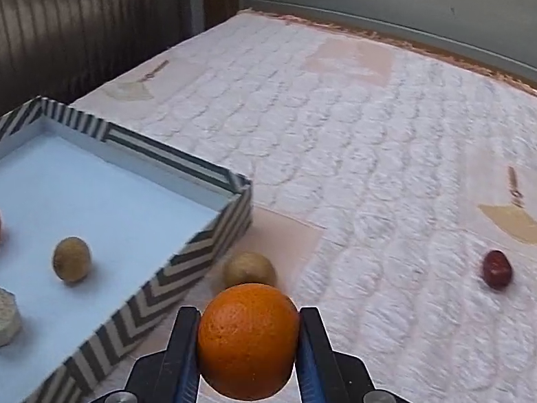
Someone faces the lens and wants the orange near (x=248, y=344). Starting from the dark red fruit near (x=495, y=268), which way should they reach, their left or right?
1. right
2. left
1.

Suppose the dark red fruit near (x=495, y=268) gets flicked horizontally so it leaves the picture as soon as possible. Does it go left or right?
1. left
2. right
2.

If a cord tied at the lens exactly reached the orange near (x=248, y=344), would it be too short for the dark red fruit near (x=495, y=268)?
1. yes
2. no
1.

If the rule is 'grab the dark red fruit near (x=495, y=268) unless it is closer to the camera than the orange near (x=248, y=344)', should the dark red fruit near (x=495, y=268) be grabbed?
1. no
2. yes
2.

